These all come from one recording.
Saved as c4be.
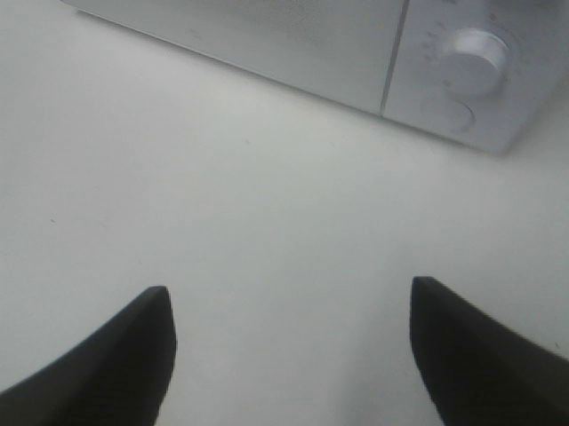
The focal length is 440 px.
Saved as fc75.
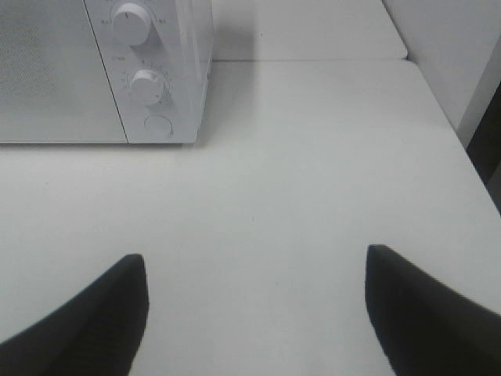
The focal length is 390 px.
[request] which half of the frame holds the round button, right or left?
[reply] Left
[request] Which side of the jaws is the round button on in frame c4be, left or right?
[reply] Right
